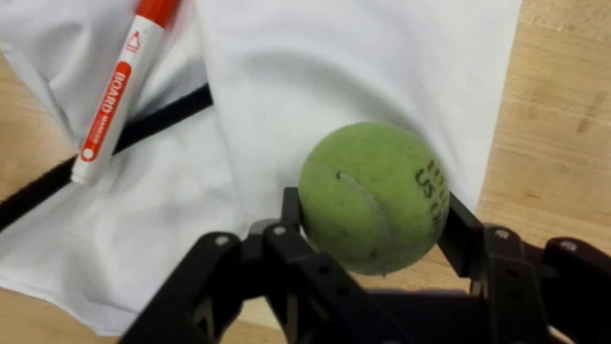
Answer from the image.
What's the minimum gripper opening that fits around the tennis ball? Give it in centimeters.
5.7 cm
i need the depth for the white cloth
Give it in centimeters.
19.1 cm
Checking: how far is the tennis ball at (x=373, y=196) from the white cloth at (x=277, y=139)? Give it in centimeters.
8.5 cm
